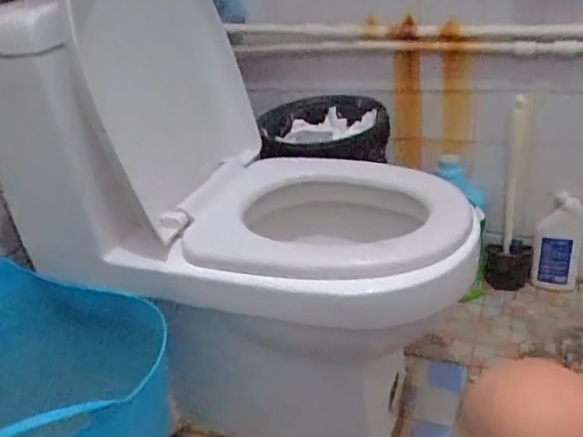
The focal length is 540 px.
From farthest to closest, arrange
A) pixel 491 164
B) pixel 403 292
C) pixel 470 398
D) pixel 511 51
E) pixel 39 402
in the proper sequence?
pixel 491 164 → pixel 511 51 → pixel 39 402 → pixel 403 292 → pixel 470 398

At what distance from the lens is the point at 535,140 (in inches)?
43.11

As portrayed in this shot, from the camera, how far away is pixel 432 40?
1050 millimetres

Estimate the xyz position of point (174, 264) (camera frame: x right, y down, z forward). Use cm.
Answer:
(-15.9, 6.3, 74.0)

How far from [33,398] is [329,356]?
0.526m

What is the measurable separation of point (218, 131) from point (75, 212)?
30.3cm

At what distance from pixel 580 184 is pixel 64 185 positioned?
0.983m

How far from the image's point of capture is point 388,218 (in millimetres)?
932

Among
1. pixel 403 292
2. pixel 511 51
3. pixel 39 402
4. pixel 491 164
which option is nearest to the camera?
pixel 403 292

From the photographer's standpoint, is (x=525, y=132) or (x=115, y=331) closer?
(x=115, y=331)

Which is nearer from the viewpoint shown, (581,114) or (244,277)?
(244,277)

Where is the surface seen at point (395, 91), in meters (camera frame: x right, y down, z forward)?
(0.227, -0.277, 1.192)

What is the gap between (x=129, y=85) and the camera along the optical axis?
0.924 m

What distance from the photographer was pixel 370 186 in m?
0.879

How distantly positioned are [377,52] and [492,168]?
34.1 cm

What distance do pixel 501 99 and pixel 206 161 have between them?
61.3 cm

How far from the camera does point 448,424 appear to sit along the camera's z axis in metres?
0.945

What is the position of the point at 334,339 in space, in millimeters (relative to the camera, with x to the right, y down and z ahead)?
(56, 158, 707)

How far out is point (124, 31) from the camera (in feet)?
2.813

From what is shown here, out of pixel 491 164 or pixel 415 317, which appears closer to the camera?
pixel 415 317

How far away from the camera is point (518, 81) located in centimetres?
106.3

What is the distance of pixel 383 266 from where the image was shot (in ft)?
2.194

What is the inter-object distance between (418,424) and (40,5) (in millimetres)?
844
